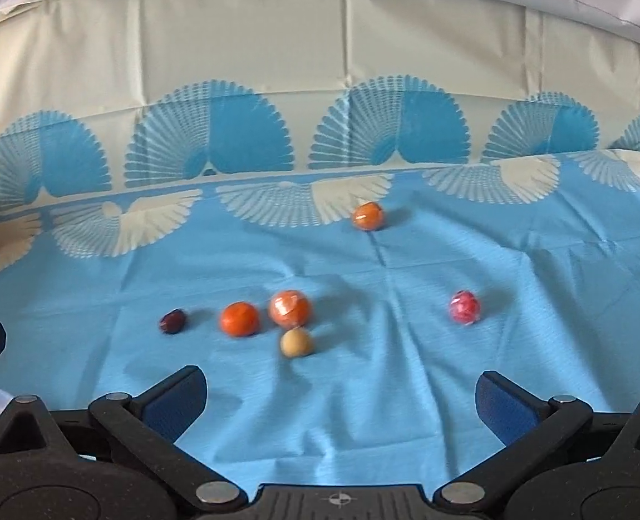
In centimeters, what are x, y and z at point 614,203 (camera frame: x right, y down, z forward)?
(46.9, -9.6, 54.4)

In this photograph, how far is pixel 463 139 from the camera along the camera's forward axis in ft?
2.170

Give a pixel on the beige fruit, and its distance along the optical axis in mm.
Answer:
[296, 343], 369 mm

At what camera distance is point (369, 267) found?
18.47 inches

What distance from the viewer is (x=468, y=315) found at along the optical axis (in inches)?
14.80

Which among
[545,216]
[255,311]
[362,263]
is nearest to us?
[255,311]

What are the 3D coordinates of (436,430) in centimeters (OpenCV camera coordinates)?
(8.9, 13.2, 29.5)

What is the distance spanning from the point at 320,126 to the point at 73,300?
1.442ft

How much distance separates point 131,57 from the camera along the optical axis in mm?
546

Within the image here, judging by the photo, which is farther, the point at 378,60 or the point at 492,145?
the point at 492,145

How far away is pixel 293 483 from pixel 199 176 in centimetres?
50.3

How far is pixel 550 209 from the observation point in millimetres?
539

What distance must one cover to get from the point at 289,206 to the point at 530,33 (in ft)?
1.723

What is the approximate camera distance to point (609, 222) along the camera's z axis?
0.507 metres

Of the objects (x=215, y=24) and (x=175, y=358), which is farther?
(x=215, y=24)

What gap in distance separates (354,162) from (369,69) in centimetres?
15.4

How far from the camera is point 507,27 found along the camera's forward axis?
584mm

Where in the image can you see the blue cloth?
(540,291)

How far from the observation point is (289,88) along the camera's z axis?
602mm
